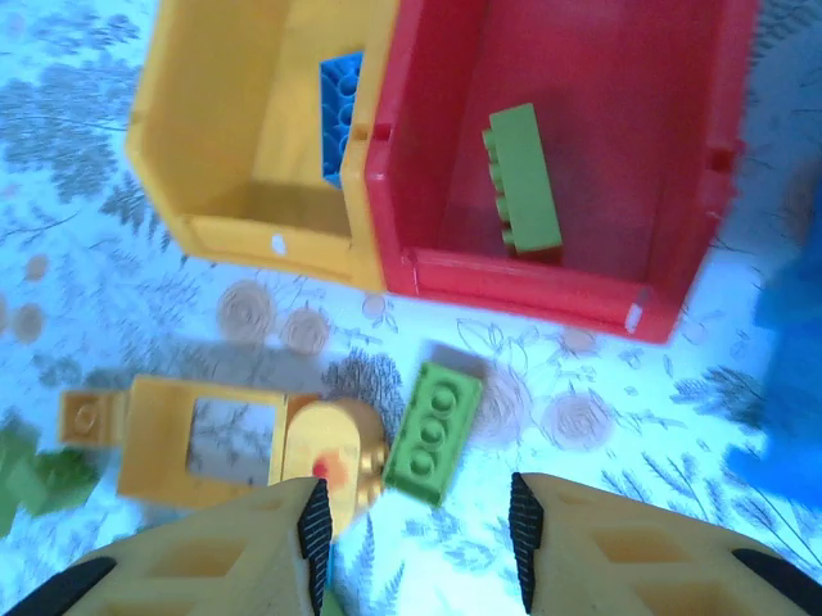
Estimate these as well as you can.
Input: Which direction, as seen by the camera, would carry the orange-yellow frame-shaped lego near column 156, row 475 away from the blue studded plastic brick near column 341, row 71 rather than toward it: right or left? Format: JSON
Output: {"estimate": "left"}
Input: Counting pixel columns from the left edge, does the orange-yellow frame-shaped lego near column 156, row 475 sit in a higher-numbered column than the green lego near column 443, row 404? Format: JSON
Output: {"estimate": "no"}
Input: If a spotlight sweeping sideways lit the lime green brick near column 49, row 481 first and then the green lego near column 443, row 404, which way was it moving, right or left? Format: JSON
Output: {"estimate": "right"}
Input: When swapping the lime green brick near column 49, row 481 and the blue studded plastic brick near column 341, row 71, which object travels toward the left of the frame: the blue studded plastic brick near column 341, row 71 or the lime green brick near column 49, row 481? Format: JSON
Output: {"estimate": "the blue studded plastic brick"}
